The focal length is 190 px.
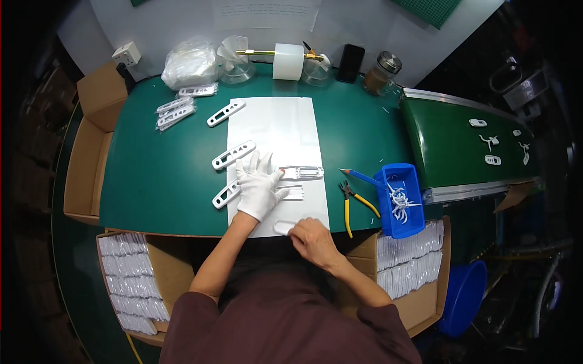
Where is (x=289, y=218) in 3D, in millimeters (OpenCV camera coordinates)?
(-15, 70, 444)

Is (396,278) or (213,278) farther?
(396,278)

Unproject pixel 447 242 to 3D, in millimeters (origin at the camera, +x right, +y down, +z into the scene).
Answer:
(647, 229, 569)

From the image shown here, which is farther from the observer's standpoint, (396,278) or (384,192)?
(396,278)

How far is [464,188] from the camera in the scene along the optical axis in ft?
1.339

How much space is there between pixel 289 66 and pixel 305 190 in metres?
0.347

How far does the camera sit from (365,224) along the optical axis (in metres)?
0.483

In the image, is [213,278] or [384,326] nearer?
[384,326]

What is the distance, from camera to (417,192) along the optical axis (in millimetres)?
473

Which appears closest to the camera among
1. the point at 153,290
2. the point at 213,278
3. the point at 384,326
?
the point at 384,326

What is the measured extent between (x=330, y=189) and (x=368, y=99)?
1.274 ft

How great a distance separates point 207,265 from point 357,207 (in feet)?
1.306

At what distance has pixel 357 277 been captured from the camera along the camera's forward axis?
35.5 centimetres

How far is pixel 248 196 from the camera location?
0.384m

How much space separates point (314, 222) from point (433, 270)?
1.961 ft

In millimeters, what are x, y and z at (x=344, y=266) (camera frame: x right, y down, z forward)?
(103, 163, 361)

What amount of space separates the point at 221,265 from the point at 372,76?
0.718 metres

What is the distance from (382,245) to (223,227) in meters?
0.471

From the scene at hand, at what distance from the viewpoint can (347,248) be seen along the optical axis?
0.582 meters

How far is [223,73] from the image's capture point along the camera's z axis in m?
0.506

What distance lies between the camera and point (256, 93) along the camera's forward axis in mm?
513

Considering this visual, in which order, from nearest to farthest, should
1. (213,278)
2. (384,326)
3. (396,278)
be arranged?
(384,326)
(213,278)
(396,278)

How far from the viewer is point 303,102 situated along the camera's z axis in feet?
1.719
